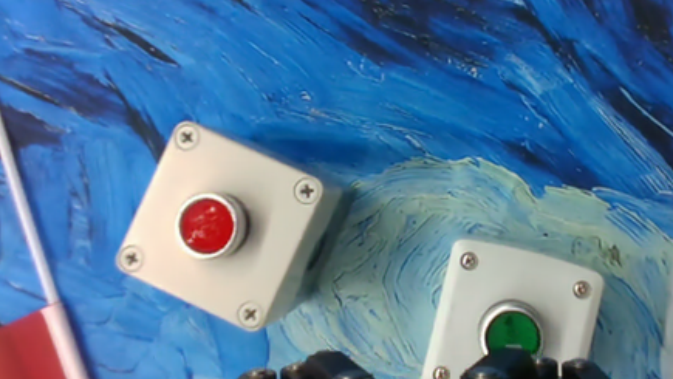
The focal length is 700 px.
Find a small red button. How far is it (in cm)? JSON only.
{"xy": [206, 223], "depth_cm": 30.0}
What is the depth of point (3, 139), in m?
0.404
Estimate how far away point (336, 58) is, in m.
0.395
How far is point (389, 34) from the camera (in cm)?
39.4
